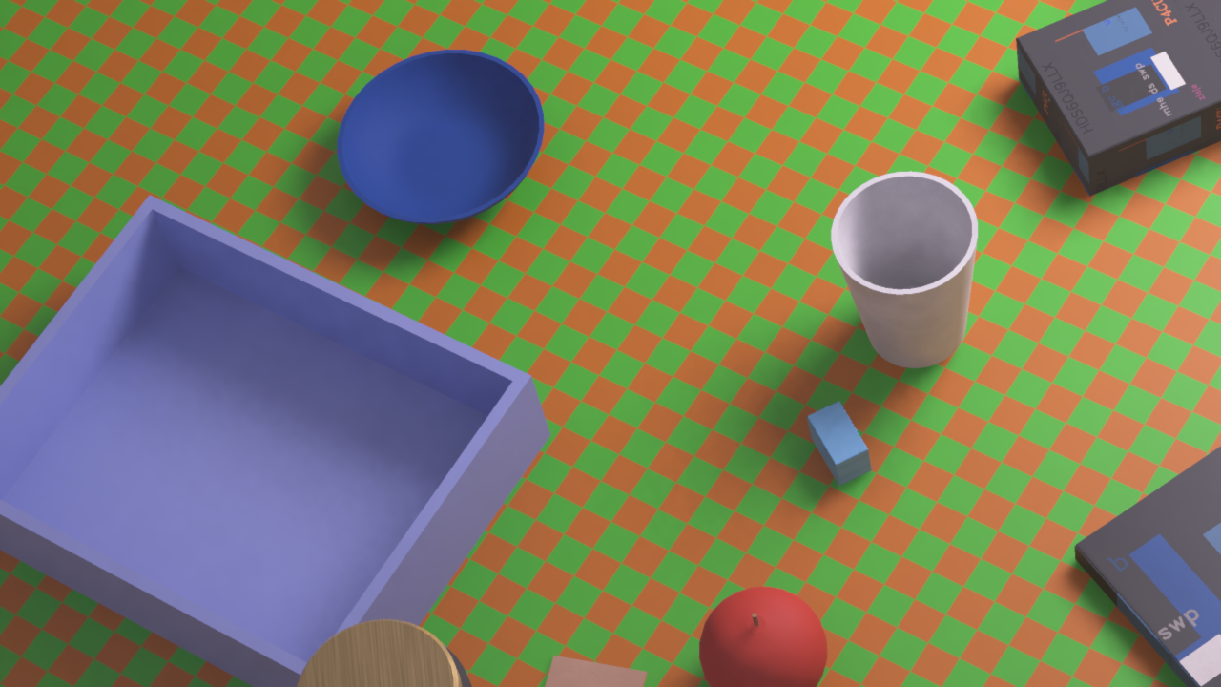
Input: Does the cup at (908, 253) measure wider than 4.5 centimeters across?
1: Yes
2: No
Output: 1
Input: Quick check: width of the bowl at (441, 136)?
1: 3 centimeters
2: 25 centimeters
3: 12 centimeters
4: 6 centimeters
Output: 3
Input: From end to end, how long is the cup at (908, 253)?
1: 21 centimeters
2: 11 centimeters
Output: 2
